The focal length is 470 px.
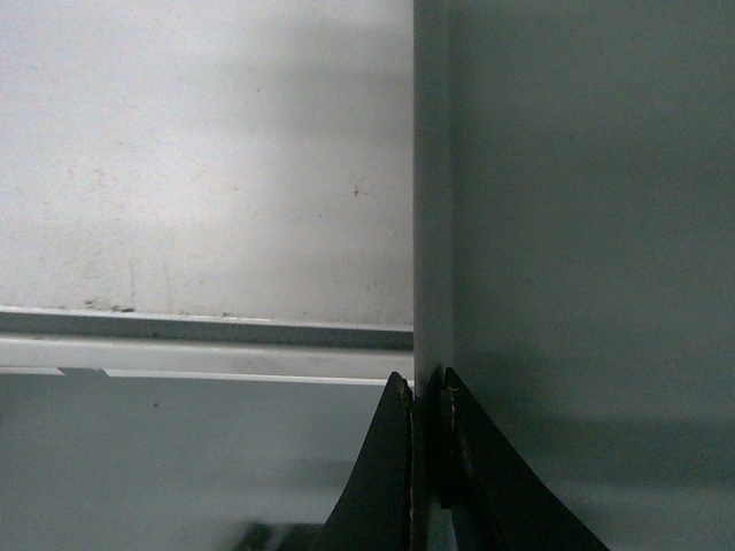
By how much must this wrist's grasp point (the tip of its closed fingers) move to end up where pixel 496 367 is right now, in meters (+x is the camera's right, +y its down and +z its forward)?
(0.019, -0.003, 0.006)

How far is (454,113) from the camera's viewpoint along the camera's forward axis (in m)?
0.128

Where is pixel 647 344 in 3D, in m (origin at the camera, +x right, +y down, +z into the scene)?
(0.064, 0.015, 0.108)

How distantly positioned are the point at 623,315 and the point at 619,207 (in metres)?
0.027

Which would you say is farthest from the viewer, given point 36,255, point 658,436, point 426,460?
point 36,255

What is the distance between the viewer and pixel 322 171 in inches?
5.53

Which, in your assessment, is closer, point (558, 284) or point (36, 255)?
point (558, 284)

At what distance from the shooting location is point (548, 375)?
106mm

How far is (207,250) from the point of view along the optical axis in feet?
0.445

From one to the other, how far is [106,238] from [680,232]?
15.6 cm

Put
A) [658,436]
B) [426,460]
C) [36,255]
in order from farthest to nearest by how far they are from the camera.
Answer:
[36,255] → [658,436] → [426,460]

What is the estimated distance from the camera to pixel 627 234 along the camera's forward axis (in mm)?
113

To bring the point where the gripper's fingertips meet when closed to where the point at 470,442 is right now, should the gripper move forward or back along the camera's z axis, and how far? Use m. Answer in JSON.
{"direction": "back", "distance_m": 0.025}

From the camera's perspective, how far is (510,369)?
0.107 metres

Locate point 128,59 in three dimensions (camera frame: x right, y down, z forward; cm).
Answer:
(-7.7, -7.0, 14.3)

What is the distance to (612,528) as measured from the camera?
101 millimetres

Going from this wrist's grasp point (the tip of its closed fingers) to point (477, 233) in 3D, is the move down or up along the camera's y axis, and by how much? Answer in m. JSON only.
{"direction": "up", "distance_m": 0.035}

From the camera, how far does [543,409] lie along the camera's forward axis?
0.104 meters

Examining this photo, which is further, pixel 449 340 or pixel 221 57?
pixel 221 57

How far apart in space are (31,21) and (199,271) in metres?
0.093

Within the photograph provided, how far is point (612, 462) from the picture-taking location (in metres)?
0.103

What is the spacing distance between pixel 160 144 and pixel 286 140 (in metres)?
0.038

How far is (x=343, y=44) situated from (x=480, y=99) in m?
0.050

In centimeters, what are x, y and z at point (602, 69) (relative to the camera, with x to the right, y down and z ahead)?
(6.1, -5.8, 12.4)

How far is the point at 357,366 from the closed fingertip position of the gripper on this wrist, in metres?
0.037
